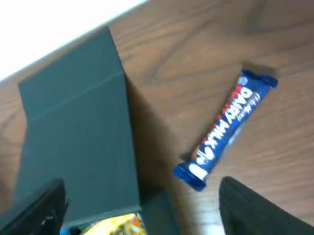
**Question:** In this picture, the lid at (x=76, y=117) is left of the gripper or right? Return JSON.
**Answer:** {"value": "left"}

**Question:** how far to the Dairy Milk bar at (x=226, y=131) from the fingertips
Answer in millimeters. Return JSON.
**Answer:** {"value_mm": 163}

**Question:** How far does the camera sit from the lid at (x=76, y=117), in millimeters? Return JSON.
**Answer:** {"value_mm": 319}

